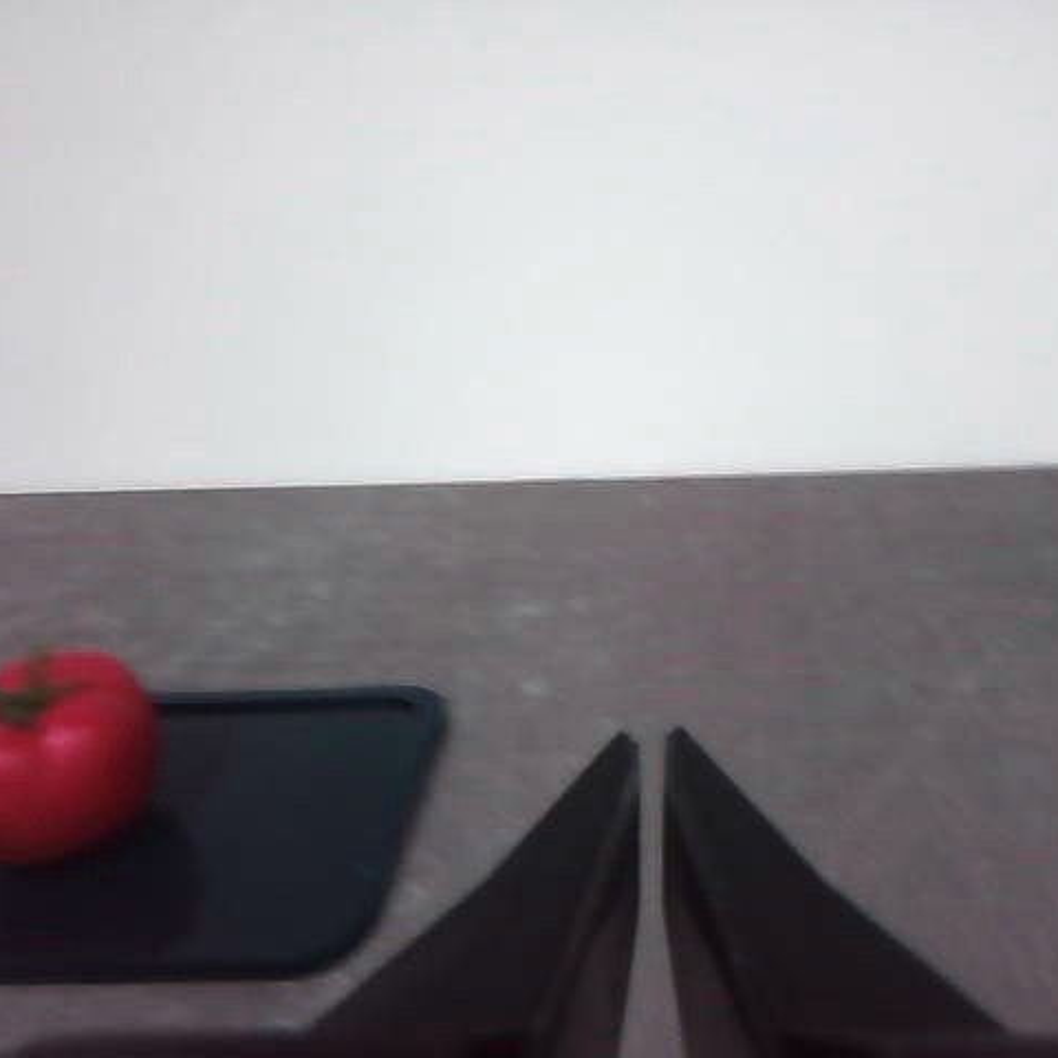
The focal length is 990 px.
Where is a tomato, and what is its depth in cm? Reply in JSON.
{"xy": [38, 752], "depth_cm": 35.5}
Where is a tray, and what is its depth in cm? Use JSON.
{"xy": [276, 849], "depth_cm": 38.2}
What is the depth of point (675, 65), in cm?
62.5
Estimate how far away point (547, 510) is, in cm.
68.3
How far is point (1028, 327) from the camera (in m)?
0.689
